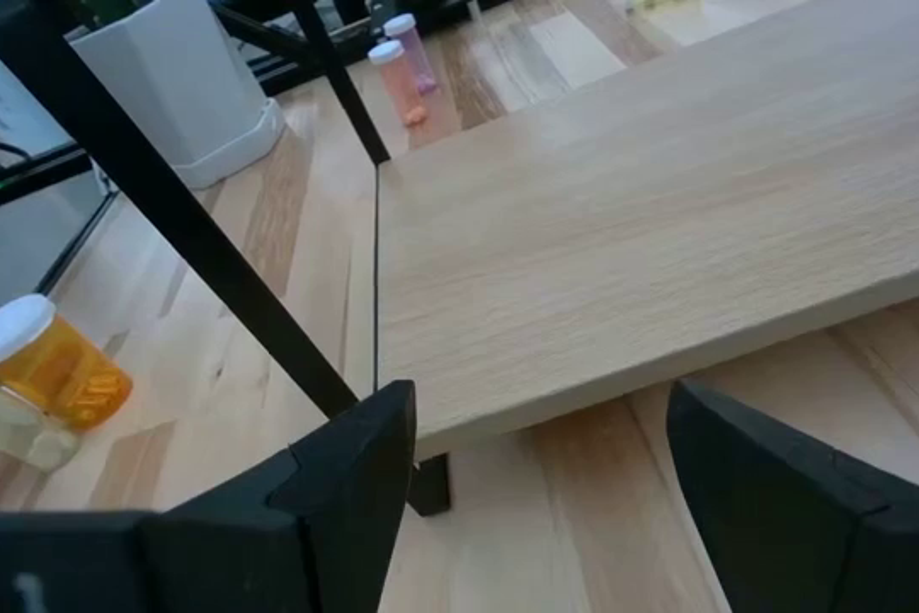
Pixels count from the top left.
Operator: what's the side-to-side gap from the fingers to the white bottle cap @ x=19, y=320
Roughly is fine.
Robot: Probably 25 centimeters left.
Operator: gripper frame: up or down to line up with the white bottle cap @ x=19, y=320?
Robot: Shift down.
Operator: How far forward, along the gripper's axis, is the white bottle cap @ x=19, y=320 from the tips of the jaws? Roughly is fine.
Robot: About 16 centimeters, forward only.
